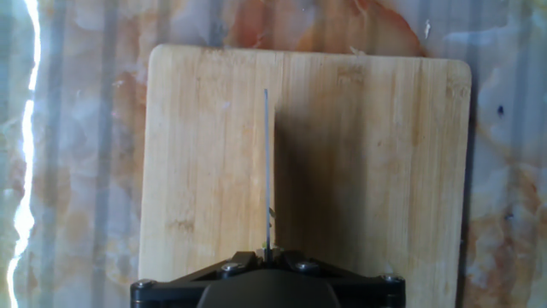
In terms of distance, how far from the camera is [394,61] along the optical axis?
282 mm

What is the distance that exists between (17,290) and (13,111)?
0.453 feet

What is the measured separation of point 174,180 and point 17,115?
13.3cm

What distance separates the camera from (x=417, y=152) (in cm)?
28.5

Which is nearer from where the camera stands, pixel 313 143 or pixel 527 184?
pixel 313 143

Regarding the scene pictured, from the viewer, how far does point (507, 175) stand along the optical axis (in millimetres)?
304

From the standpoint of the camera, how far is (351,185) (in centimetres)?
28.5

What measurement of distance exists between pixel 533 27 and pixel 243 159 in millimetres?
247

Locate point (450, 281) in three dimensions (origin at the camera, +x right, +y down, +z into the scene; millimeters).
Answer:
(130, 97, 289)

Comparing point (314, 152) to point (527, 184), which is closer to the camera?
point (314, 152)

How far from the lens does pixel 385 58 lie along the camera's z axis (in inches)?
11.11

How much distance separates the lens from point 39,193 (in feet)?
0.976

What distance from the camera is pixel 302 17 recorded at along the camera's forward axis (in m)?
0.297

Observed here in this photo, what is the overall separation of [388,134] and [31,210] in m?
0.277

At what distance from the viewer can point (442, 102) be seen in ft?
0.933

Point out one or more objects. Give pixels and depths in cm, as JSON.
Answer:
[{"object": "board", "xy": [367, 171], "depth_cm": 28.5}, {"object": "blade", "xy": [267, 154], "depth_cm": 28.2}]

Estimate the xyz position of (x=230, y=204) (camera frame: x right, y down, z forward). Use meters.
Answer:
(-0.033, 0.040, 0.283)
